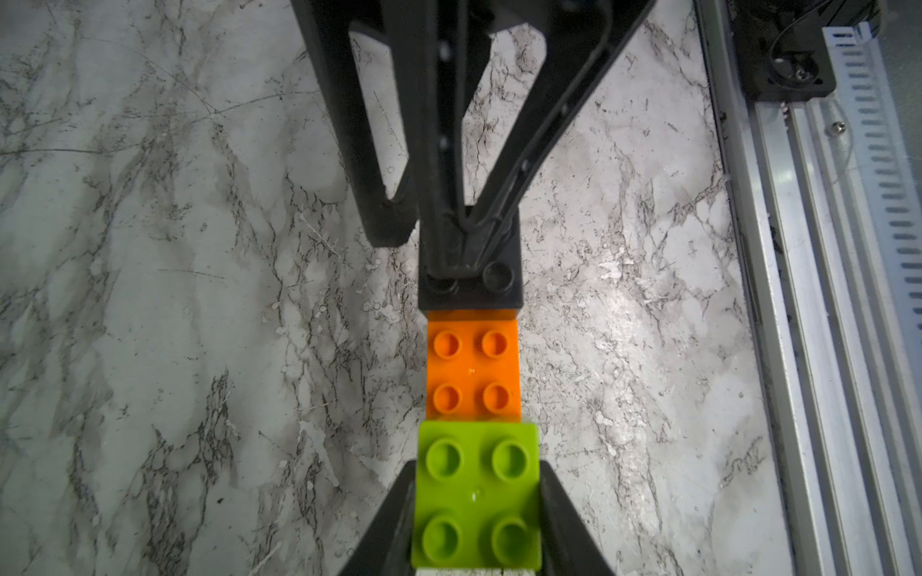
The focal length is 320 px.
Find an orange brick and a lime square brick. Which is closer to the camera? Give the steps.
Orange brick: pixel (472, 365), depth ≈ 9.9 cm
Lime square brick: pixel (475, 521), depth ≈ 7.7 cm
Depths: 7.7 < 9.9
Closer: lime square brick
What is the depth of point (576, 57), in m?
0.070
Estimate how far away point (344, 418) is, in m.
0.214
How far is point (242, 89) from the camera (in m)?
0.268
